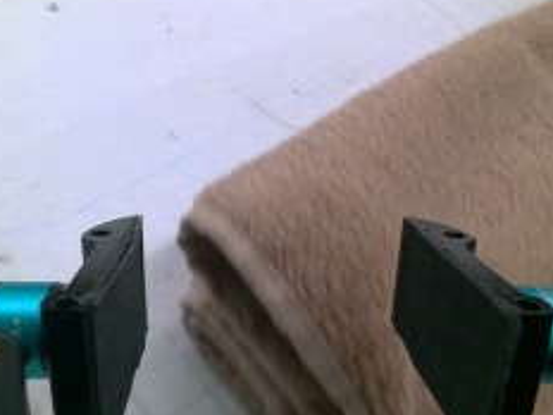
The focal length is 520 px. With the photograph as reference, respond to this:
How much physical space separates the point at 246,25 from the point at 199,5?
0.027 metres

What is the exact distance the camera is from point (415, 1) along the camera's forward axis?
31.4 cm

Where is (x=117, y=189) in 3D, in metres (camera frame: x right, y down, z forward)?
(-0.060, -0.007, 0.192)

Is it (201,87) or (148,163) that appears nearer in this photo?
(148,163)

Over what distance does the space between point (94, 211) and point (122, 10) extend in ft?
0.406

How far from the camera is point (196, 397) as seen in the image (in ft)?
0.501

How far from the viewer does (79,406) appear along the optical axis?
70mm

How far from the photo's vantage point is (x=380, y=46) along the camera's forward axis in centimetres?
28.0

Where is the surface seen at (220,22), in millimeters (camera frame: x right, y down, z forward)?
(-29, -94, 266)

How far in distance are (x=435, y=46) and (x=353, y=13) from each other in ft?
0.154

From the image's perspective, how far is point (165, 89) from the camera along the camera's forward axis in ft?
0.750

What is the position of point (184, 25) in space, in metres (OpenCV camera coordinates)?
(-0.046, -0.091, 0.259)

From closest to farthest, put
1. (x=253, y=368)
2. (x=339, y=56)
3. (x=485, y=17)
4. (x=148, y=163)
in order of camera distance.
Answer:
(x=253, y=368)
(x=148, y=163)
(x=339, y=56)
(x=485, y=17)

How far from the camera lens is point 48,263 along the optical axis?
0.167m

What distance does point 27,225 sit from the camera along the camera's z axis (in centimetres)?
17.4

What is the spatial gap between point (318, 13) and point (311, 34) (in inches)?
0.82

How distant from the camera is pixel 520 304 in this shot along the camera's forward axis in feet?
0.251

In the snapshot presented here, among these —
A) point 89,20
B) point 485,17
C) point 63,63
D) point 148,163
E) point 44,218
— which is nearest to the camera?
point 44,218

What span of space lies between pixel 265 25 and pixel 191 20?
0.126ft

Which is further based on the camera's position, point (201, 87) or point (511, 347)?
point (201, 87)

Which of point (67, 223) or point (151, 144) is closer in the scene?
point (67, 223)

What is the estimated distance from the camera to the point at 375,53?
276mm

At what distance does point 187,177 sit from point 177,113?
3.6 centimetres
